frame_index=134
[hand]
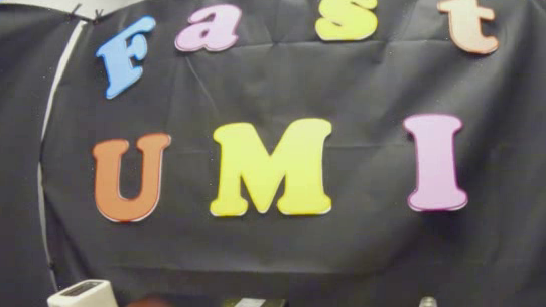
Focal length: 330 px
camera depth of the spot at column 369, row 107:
34.6 in
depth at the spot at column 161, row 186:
37.7 in
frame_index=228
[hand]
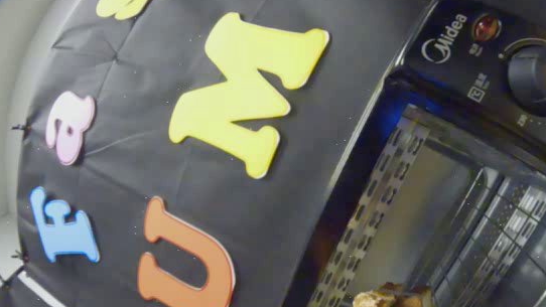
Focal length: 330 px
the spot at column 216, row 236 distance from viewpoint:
27.1 in
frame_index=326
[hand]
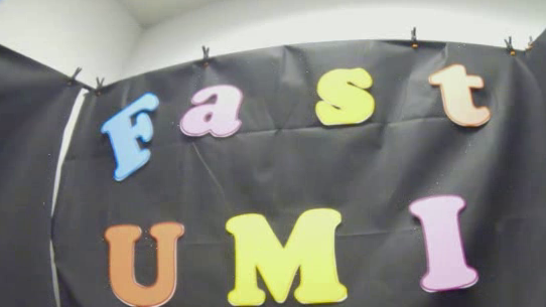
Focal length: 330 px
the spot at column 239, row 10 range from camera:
57.0 in
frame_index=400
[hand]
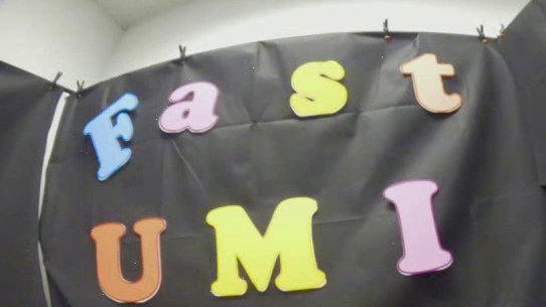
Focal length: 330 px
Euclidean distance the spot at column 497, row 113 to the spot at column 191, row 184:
41.3 in
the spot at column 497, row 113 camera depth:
36.3 in
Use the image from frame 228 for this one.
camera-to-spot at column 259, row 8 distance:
25.1 in
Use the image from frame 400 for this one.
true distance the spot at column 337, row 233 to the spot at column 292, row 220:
5.5 in
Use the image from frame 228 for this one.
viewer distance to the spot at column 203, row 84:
27.1 in
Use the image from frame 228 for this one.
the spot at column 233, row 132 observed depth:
26.0 in
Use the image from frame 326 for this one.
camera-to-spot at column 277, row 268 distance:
33.9 in
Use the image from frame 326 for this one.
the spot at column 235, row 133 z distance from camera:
42.4 in
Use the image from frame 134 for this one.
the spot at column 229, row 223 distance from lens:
35.6 in
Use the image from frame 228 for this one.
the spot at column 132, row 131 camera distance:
29.6 in
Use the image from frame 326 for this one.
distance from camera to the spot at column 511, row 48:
39.5 in
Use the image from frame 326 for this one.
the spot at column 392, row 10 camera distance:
48.1 in
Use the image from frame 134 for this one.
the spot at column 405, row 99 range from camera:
34.0 in
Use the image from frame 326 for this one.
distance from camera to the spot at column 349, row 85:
41.9 in
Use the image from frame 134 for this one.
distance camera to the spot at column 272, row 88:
37.2 in
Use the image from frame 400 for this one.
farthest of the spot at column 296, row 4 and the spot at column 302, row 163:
The spot at column 296, row 4
